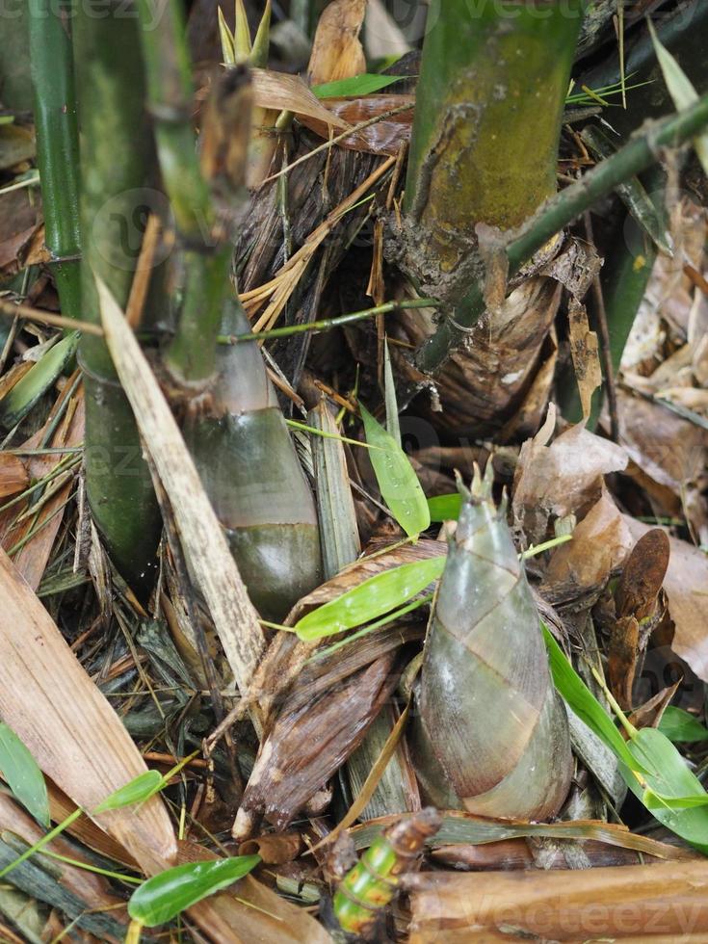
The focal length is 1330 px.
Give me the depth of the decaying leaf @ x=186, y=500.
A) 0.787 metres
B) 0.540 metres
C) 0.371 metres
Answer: A)
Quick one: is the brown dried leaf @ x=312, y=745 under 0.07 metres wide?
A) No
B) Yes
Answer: B)
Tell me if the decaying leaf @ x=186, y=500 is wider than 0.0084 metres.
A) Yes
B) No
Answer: A)
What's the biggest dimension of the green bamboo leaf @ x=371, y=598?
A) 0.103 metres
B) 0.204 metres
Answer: A)
